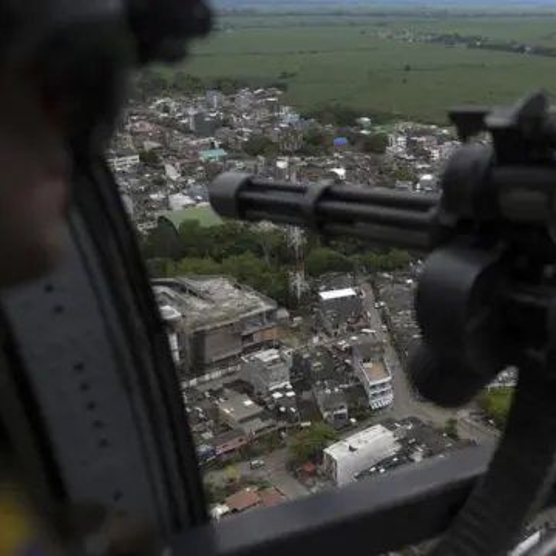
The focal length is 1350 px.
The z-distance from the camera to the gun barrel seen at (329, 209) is 262.4cm.
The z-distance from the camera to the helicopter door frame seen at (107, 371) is 284.1cm.
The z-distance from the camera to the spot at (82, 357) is 281.6cm.
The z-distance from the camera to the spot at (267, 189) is 272.8cm.
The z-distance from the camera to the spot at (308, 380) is 421.9cm.
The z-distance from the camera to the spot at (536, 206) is 227.7cm.
